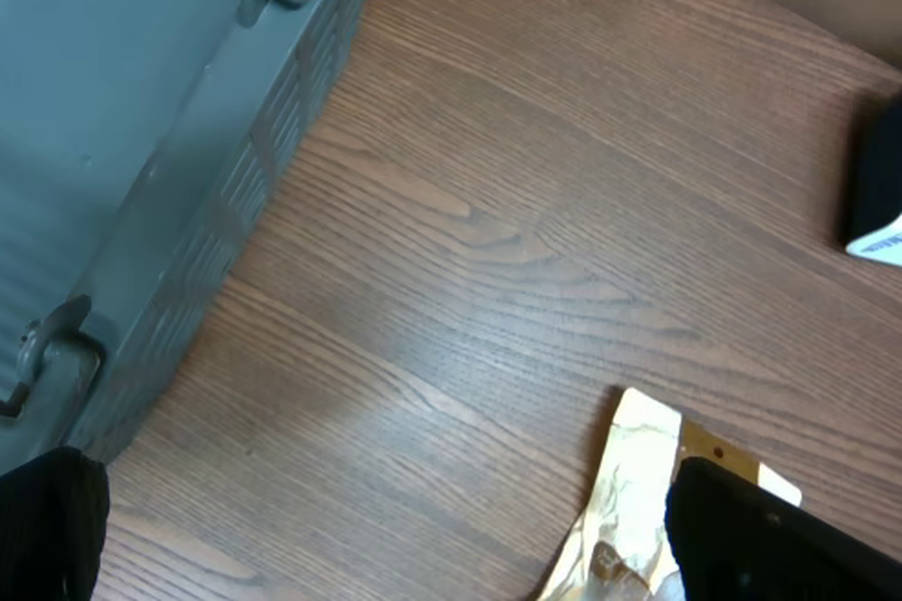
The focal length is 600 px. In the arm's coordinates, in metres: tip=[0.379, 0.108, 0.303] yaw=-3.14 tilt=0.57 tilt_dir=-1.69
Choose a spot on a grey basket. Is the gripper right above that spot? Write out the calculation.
Grey basket: pixel (61, 92)
Going straight down, the gripper lands at: (343, 371)
Gap right in the image: about -0.193 m
Gap up in the image: about 0.183 m
Image right, in the arm's axes = (cos(yaw), sin(yaw)) = (cos(-3.14), sin(-3.14)) = (-1.000, -0.002)
Image up, in the arm's axes = (-sin(yaw), cos(yaw)) = (0.002, -1.000)
Move = gap right * image right + gap up * image up = -0.193 * (-1.000, -0.002) + 0.183 * (0.002, -1.000) = (0.193, -0.183) m
Target = tip + move = (0.379, 0.108) + (0.193, -0.183) = (0.572, -0.075) m
Length of the move = sqrt(0.193^2 + (-0.183)^2) = 0.266 m
Lined up (within 0.02 m)? 0.266 >= 0.02, so no
